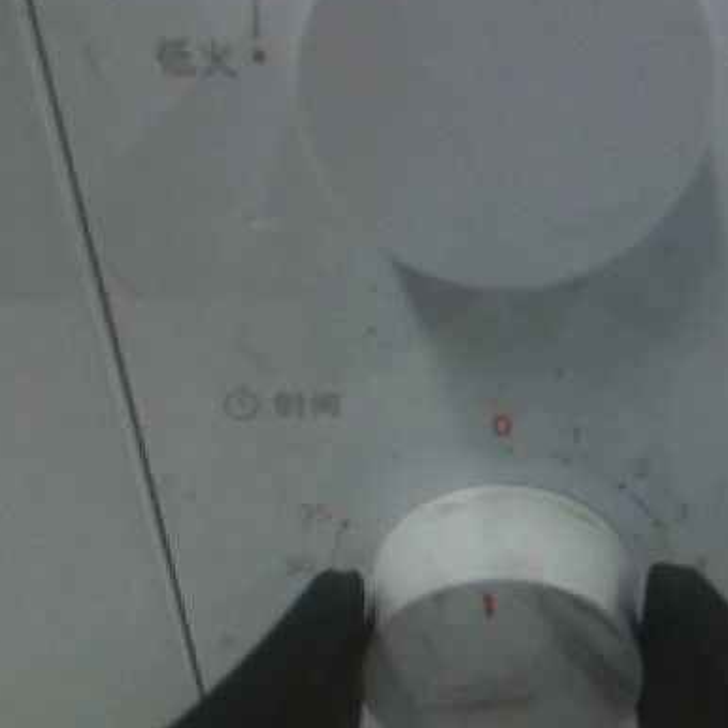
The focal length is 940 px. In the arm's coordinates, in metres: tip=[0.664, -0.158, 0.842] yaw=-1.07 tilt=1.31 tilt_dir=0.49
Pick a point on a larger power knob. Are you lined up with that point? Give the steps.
Larger power knob: pixel (508, 117)
Where the gripper would land if lowered vertically: (497, 635)
Offset right in the image ~ -0.002 m
Offset up in the image ~ 0.003 m
Image right, in the arm's axes = (cos(yaw), sin(yaw)) = (cos(-1.07), sin(-1.07)) = (0.480, -0.877)
Image up, in the arm's axes = (-sin(yaw), cos(yaw)) = (0.877, 0.480)
Move = offset right * image right + offset up * image up = -0.002 * (0.480, -0.877) + 0.003 * (0.877, 0.480) = (0.002, 0.003) m
Goal = tip + move = (0.664, -0.158) + (0.002, 0.003) = (0.666, -0.155) m
Length of the move = sqrt(0.002**2 + 0.003**2) = 0.004 m
Lined up (within 0.02 m)? 0.004 < 0.02, so yes
